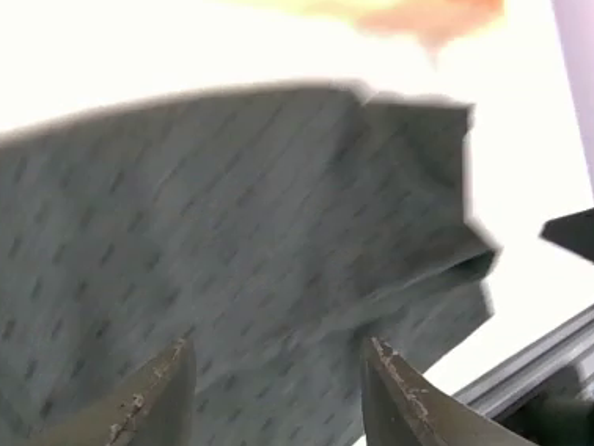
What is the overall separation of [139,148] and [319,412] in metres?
0.207

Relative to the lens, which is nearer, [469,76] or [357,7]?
[357,7]

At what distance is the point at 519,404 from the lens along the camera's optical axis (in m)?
0.583

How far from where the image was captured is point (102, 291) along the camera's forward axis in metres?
0.279

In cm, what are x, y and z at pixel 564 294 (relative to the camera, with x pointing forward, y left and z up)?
(68.2, -29.6, -7.9)

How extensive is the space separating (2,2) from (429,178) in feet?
0.948

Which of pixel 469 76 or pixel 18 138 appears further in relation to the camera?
pixel 469 76

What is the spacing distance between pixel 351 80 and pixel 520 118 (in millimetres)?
263

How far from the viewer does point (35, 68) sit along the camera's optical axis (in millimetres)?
321

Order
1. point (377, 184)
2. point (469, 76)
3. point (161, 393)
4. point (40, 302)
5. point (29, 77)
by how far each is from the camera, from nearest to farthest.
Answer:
point (161, 393)
point (40, 302)
point (29, 77)
point (377, 184)
point (469, 76)

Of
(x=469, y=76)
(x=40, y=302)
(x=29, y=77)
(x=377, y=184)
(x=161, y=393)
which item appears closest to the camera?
(x=161, y=393)

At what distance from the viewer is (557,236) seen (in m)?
0.382

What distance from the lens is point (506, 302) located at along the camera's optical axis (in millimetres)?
600

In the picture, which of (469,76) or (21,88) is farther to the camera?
(469,76)

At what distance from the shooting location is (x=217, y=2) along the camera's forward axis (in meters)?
0.402

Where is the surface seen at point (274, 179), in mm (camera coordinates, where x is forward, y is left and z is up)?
(374, 15, 26)

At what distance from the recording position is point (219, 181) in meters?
0.346

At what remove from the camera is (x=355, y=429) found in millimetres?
426

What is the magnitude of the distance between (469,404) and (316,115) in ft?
0.985

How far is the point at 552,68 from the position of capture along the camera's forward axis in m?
0.737

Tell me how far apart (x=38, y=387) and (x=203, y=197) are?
0.131 metres

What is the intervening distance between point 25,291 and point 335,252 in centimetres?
19.4

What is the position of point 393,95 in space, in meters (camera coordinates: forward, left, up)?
(0.522, -0.079, 0.106)
